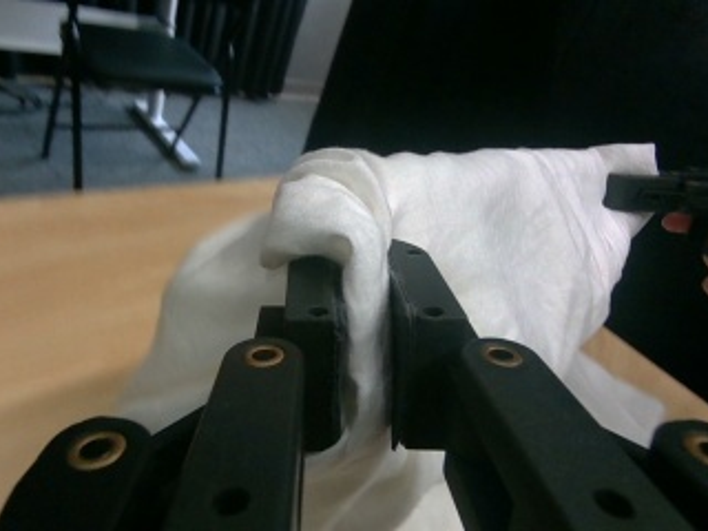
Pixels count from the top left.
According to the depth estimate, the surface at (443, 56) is 1.4m from the camera.
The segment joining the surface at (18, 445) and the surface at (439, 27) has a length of 1.5m.
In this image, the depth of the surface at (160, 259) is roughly 0.4m.
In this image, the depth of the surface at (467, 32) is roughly 1.4m.
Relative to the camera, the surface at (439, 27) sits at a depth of 1.4m.
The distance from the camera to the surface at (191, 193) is 0.5m.
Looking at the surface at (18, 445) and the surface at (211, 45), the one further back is the surface at (211, 45).
